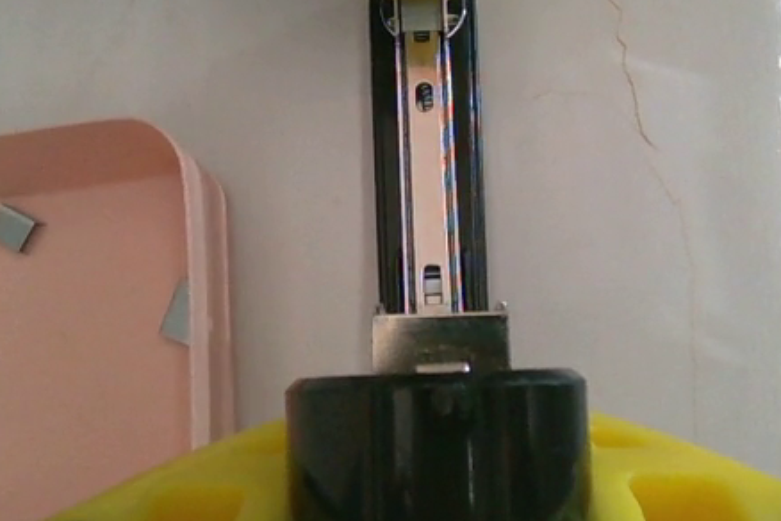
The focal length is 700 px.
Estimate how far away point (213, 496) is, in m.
0.07
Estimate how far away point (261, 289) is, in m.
0.23
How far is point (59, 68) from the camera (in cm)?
26.6
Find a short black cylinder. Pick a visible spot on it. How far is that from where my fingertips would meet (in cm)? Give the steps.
Where the fingertips would meet: pixel (445, 445), depth: about 9.4 cm
Short black cylinder: pixel (443, 487), depth: about 6.8 cm
Forward = object depth - fingertip depth = 6.8 - 9.4 = -2.6 cm
Right of the fingertips: about -0.1 cm
Down from the fingertips: about -0.5 cm
Total distance = sqrt(forward^2 + right^2 + down^2) = sqrt((-2.6)^2 + (-0.1)^2 + (-0.5)^2) = 2.6 cm
